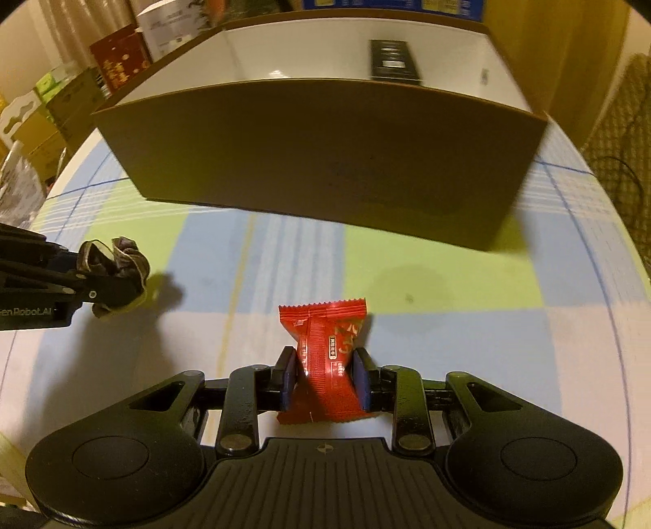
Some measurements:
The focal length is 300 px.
**Question:** Taking point (x=518, y=155) as the reference, how far behind it is point (x=374, y=204) in depth? Roughly is fine. Write numbers in words.
**Answer:** Seven centimetres.

**Question:** quick check: point (x=396, y=157) or point (x=464, y=221) closer to cam?
**Answer:** Point (x=396, y=157).

**Question:** Less than 9.2 centimetres from the camera: is that where point (x=109, y=124) is? Yes or no?
**Answer:** No.

**Question:** What's the range from the camera to point (x=330, y=317)? Roughly is fine. Write numbers in words.
**Answer:** Fifteen centimetres.

**Question:** How far into the scene is point (x=175, y=207), counting from the camera? Roughly is fine. Write numbers in words.
**Answer:** Twenty-six centimetres.

